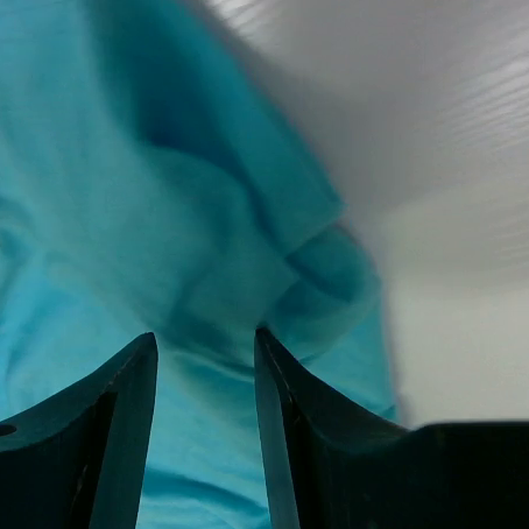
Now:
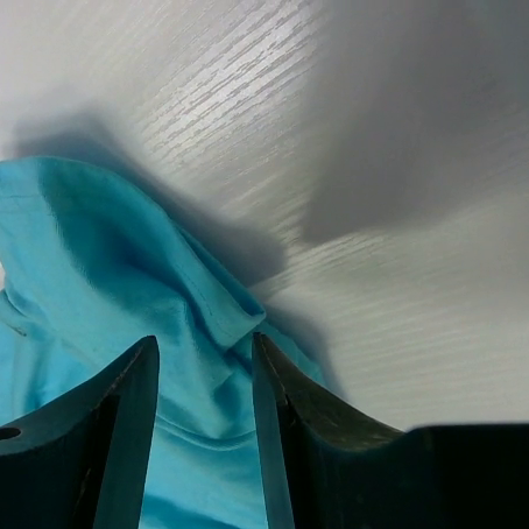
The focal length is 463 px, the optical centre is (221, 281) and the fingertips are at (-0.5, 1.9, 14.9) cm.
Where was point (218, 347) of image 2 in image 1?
[282, 248]
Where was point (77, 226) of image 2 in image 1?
[114, 73]
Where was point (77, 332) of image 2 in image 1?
[79, 236]
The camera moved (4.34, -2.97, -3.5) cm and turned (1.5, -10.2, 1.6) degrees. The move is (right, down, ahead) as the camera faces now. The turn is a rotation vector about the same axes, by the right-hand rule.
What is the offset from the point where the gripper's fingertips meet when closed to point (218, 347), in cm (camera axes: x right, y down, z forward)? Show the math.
Same point in image 1: (282, 248)
Lens distortion: small
With the camera's turn undone = (282, 248) rotated by (-1.5, 10.2, -1.6) degrees = (368, 256)
Disparity in x = 368 - 218 = 150 px
Pixels from centre = 368 - 221 = 147 px
Depth = (focal length * move right - pixels from centre * move ahead) / disparity = (463 * 4.34 - 147 * (-3.5)) / 150 = (2009.42 - (-514.5)) / 150 = 2523.92 / 150 = 16.8 cm
Right of the camera = (x - centre x) * depth / focal length = (218 - 221) * 16.8 / 463 = -0.1 cm
Down from the camera = (y - centre y) * depth / focal length = (347 - 281) * 16.8 / 463 = 2.4 cm
Offset = (right, down, depth) - fingertips = (-0.1, 2.4, 16.8) - (-0.5, 1.9, 14.9) = (0.4, 0.5, 1.9) cm
If I closed now, would that point be between the fingertips? maybe
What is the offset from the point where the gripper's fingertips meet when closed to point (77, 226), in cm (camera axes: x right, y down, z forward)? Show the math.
Same point in image 1: (114, 73)
Lens distortion: small
With the camera's turn undone = (114, 73) rotated by (-1.5, 10.2, -1.6) degrees = (194, 94)
Disparity in y = 94 - 226 = -132 px
Pixels from centre = 94 - 281 = -187 px
Depth = (focal length * move down - pixels from centre * move ahead) / disparity = (463 * (-2.97) - (-187) * (-3.5)) / (-132) = (-1375.11 - 654.5) / (-132) = -2029.61 / (-132) = 15.4 cm
Right of the camera = (x - centre x) * depth / focal length = (77 - 221) * 15.4 / 463 = -4.8 cm
Down from the camera = (y - centre y) * depth / focal length = (226 - 281) * 15.4 / 463 = -1.8 cm
Offset = (right, down, depth) - fingertips = (-4.8, -1.8, 15.4) - (-0.5, 1.9, 14.9) = (-4.3, -3.7, 0.5) cm
If I closed now, would that point be between the fingertips? no
